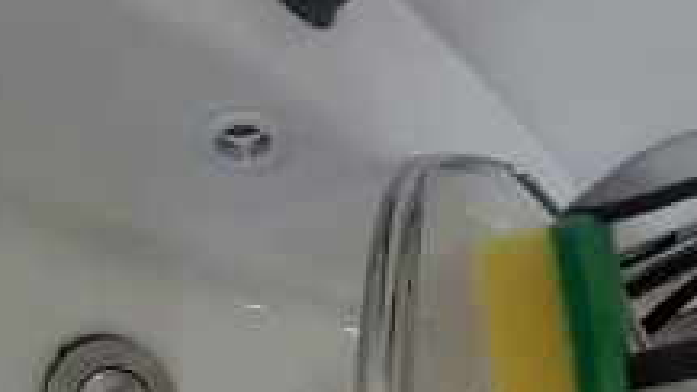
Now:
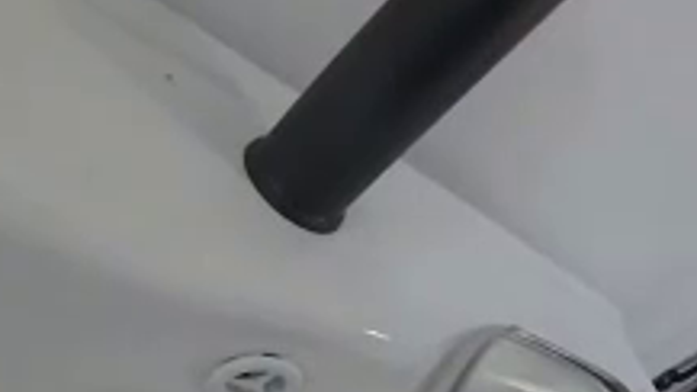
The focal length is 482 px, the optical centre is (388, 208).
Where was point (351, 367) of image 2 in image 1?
[329, 144]
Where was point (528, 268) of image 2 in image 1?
[494, 114]
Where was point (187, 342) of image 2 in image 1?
[191, 93]
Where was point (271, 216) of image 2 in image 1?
[273, 3]
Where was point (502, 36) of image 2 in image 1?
out of view
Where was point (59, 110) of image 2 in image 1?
out of view
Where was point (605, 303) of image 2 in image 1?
[561, 169]
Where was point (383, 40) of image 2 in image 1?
out of view
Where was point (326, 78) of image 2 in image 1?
out of view
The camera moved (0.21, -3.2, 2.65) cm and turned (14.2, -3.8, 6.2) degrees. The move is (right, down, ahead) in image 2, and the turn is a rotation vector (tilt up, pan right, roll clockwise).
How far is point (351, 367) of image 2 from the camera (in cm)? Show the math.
In image 1: (329, 144)
Lens distortion: small
Without the rotation = (329, 144) rotated by (-14.2, 3.8, -6.2) degrees = (361, 269)
Shift in y = 269 - 367 = -98 px
Pixels from centre = 269 - 208 = 61 px
Depth = (focal length * move down - pixels from centre * move ahead) / shift = (482 * (-3.2) - 61 * 2.65) / (-98) = (-1542.4 - 161.65) / (-98) = -1704.05 / (-98) = 17.4 cm
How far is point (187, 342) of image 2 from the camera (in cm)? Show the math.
In image 1: (191, 93)
Lens distortion: too large to triangulate
Depth: about 13.4 cm
